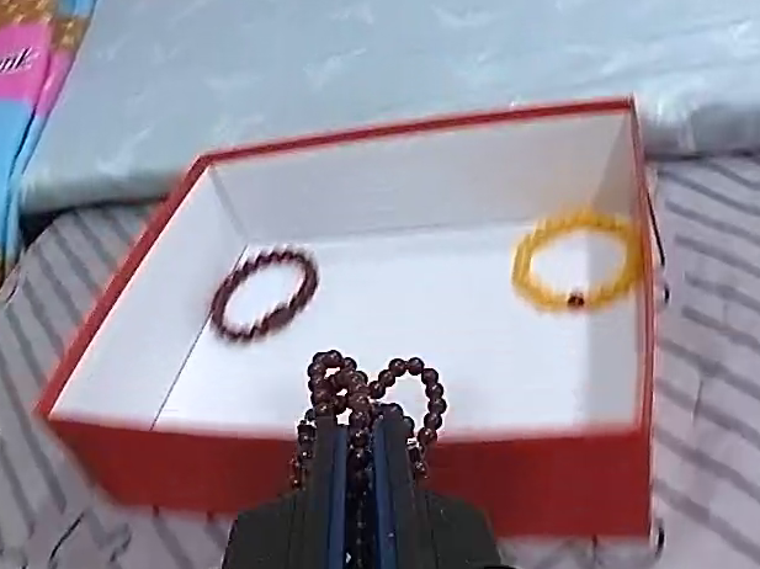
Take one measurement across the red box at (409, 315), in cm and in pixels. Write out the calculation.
True size ~ 24.7 cm
Edge pixels: (90, 311), (653, 319)
Size in the image = sqrt((653 - 90)**2 + (319 - 311)**2) = 563 px
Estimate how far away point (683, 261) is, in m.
0.327
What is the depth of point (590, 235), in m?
0.361
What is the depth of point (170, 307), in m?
0.374
